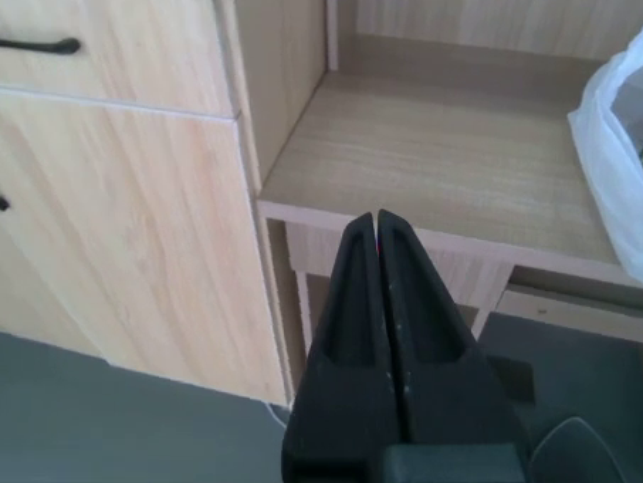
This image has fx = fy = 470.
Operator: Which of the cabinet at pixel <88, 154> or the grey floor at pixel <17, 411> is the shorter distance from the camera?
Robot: The cabinet
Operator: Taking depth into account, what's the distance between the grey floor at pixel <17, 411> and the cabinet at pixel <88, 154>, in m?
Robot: About 0.745 m
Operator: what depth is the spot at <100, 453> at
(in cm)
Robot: About 91.0 cm
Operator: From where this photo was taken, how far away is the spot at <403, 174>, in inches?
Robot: About 21.4 in
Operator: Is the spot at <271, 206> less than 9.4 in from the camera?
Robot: No
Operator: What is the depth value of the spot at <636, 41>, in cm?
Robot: About 49.3 cm
